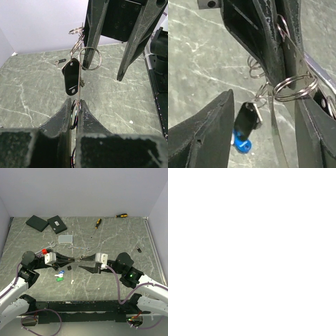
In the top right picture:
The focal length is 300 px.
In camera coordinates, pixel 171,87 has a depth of 48.1 centimeters.
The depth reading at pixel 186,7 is 60.3 centimeters.
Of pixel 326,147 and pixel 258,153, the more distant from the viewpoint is pixel 258,153.
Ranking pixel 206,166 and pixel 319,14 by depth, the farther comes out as pixel 319,14.
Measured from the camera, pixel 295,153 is 47.3 centimeters away.
